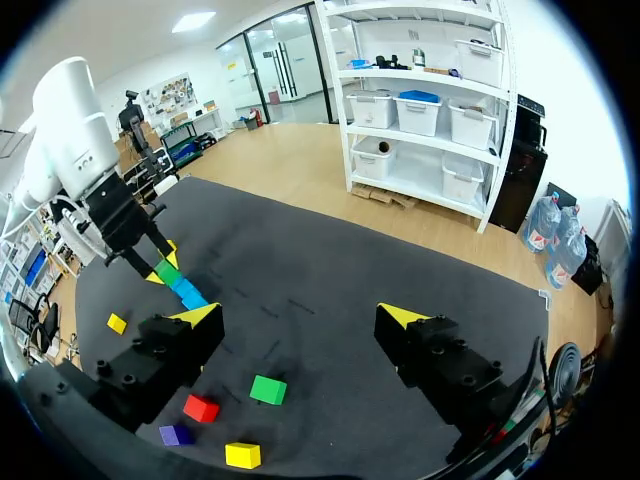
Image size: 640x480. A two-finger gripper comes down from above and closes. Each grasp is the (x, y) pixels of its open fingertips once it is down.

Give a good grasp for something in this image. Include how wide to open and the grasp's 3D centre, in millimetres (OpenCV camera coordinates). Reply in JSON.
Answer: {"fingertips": [[244, 385], [302, 393]], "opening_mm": 73, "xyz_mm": [-41, 187, 198]}

